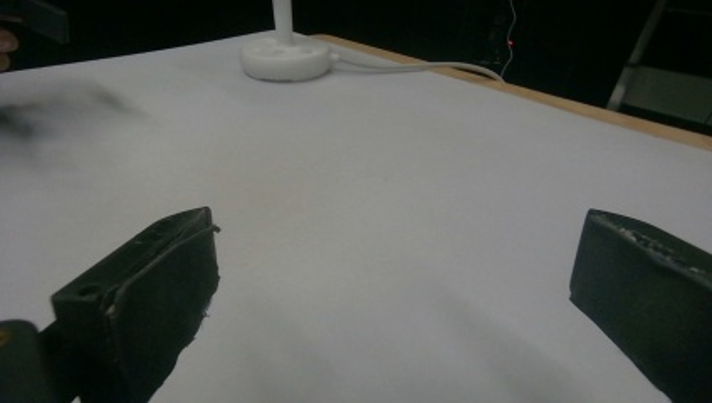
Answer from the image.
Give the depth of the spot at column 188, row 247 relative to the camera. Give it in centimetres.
I'd say 7.7 centimetres.
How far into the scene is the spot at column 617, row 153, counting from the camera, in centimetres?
About 31.6 centimetres.
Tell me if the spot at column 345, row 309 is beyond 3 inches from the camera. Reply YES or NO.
YES.
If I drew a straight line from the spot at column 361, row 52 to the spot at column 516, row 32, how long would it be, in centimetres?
Roughly 158.1 centimetres in a straight line.
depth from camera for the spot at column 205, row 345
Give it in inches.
Its depth is about 6.4 inches.
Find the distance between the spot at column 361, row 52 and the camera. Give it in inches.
21.9 inches or so.
